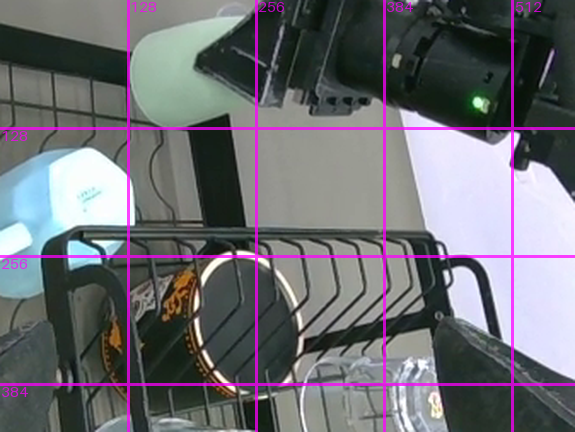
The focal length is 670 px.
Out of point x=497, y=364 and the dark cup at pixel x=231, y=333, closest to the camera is point x=497, y=364.
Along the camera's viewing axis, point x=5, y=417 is 4.5 inches out.
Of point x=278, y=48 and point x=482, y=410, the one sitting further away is point x=278, y=48.
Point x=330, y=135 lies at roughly 32.5 inches from the camera.
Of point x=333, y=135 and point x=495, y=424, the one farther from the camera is point x=333, y=135.
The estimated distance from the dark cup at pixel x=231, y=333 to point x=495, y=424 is 13.0 inches.
